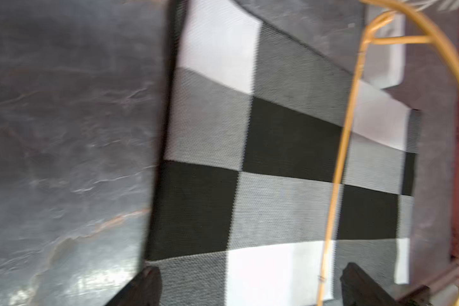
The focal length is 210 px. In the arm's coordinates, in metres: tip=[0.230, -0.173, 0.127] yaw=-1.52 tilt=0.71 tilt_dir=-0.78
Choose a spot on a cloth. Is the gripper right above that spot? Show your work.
Cloth: pixel (259, 94)
Going straight down, the gripper lands at: (185, 215)
Gap right in the image ≈ 0.081 m
Gap up in the image ≈ 0.108 m
Image right, in the arm's axes = (cos(yaw), sin(yaw)) = (cos(-1.52), sin(-1.52)) = (0.051, -0.999)
Image up, in the arm's axes = (-sin(yaw), cos(yaw)) = (0.999, 0.051)
Move = gap right × image right + gap up × image up = 0.081 × (0.051, -0.999) + 0.108 × (0.999, 0.051) = (0.112, -0.075) m
New position = tip + move = (0.230, -0.173) + (0.112, -0.075) = (0.342, -0.248) m
Distance to move = √(0.112² + (-0.075)²) = 0.135 m
Lined up (within 0.02 m)? 0.135 ≥ 0.02, so no
